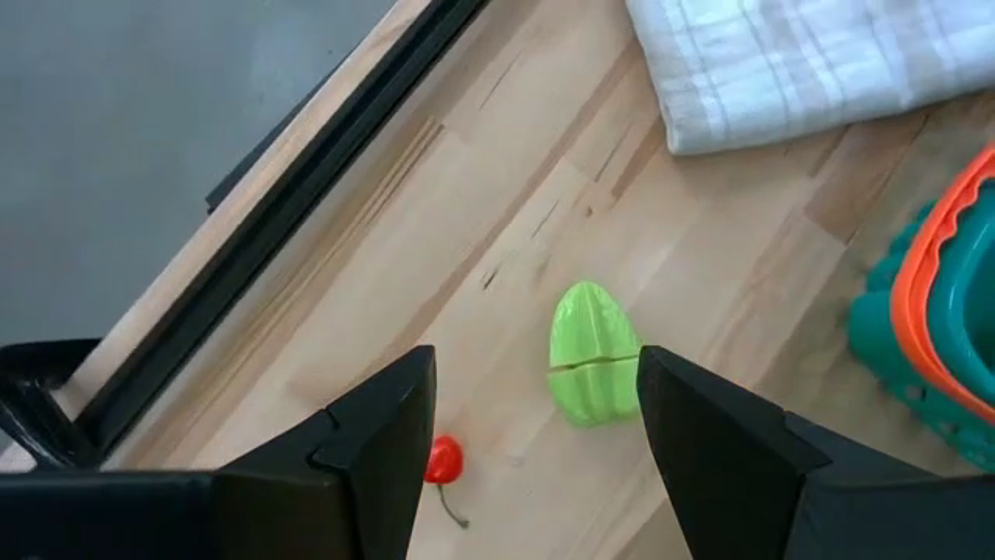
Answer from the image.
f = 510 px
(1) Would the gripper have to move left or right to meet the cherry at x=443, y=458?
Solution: left
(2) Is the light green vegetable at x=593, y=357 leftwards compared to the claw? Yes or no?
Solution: No
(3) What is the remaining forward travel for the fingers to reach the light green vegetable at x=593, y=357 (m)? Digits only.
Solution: 0.136
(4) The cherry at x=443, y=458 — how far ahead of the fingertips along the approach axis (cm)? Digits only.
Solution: 13.4
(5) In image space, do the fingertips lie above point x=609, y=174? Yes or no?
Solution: No
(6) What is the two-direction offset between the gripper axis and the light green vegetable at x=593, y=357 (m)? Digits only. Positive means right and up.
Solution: [0.037, -0.069]
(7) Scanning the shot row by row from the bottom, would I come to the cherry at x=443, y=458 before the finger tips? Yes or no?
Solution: Yes
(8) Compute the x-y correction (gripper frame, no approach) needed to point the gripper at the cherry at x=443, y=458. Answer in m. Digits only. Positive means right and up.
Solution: [-0.042, -0.131]
